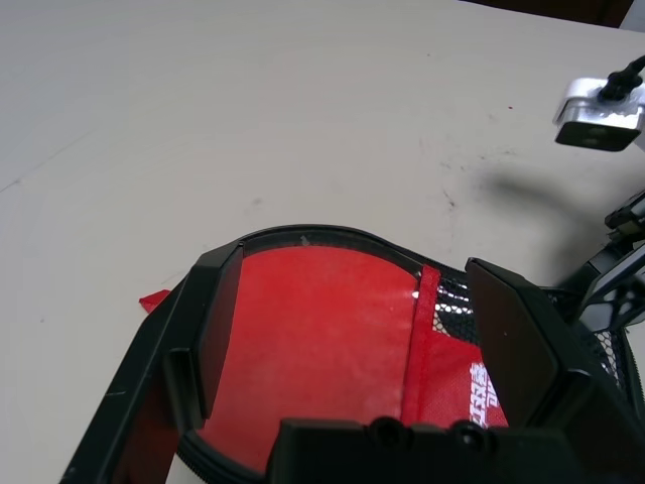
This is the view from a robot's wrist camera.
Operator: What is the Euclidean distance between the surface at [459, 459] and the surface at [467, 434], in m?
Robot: That's roughly 0.005 m.
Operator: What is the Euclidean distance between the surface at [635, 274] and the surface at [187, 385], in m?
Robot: That's roughly 0.237 m.
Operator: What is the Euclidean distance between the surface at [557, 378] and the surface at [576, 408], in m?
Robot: That's roughly 0.007 m.
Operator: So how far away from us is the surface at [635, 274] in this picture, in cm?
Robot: Depth: 21.3 cm.
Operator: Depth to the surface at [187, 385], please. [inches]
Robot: It's about 3.2 in away.
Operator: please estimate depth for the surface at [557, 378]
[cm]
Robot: Depth: 7.8 cm.
